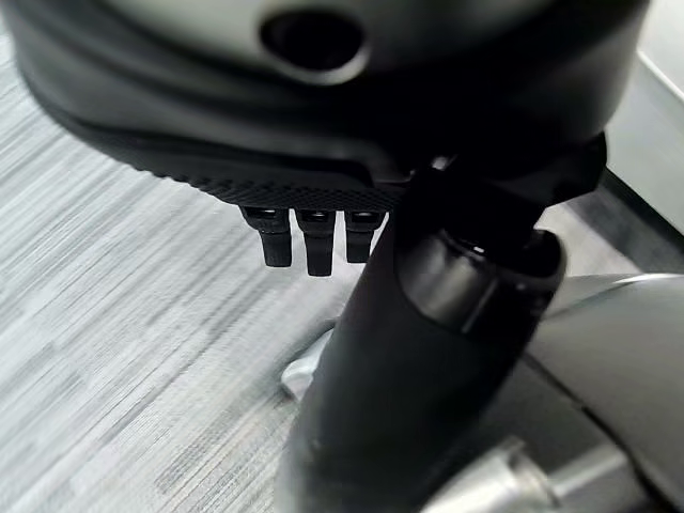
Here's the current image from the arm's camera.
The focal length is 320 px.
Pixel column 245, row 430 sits 21 inches from the camera.
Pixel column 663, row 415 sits 2 inches from the camera.
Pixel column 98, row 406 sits 21 inches from the camera.
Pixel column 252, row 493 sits 20 inches from the camera.
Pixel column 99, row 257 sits 23 inches from the camera.
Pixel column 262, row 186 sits 3 inches from the camera.
